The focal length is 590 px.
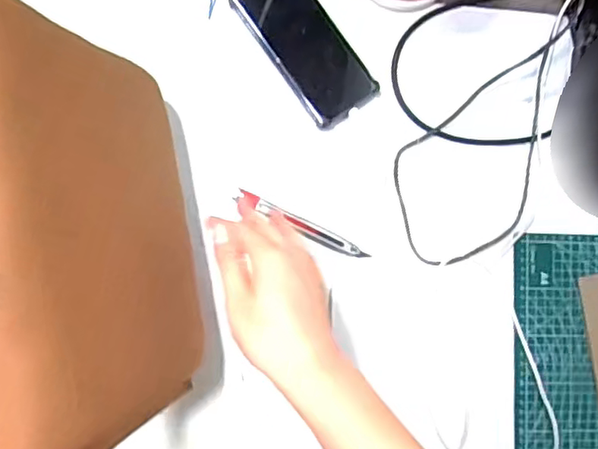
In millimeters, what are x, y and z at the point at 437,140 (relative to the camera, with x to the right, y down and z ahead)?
(146, -88, 619)

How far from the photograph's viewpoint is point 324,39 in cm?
60.7

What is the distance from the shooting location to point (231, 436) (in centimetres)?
58.6

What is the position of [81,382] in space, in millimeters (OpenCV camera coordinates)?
(-121, 88, 327)

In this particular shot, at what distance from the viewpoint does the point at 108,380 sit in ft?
1.157

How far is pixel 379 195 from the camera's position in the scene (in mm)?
618

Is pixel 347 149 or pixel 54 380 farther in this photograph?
pixel 347 149

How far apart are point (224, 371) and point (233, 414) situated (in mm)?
44

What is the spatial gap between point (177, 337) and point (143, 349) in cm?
6.3

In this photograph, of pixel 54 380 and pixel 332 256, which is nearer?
pixel 54 380

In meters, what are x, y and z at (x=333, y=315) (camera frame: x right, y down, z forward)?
(0.035, 0.093, 0.603)

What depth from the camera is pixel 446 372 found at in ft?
2.037

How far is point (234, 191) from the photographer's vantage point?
600 mm

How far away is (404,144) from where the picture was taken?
619 mm

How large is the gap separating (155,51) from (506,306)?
45.4cm

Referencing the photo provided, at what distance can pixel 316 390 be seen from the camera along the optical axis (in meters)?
0.371

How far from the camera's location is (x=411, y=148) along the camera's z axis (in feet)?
2.033

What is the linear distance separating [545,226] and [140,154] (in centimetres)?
44.2

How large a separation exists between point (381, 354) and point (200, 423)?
0.636 feet

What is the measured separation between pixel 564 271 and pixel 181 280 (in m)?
0.420
